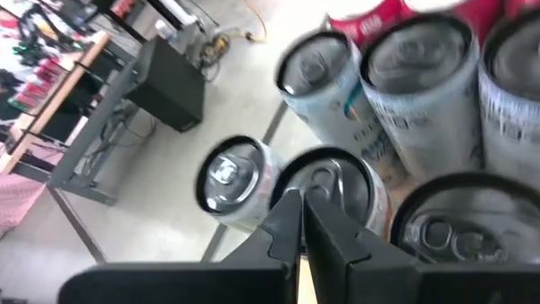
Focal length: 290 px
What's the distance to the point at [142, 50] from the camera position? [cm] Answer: 228.3 cm
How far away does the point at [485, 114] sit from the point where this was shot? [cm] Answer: 13.2 cm
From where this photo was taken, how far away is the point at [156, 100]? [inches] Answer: 83.0 in
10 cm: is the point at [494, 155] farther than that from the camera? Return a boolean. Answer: true
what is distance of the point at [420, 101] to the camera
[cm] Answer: 13.3 cm
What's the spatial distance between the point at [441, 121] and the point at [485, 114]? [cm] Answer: 1.9 cm
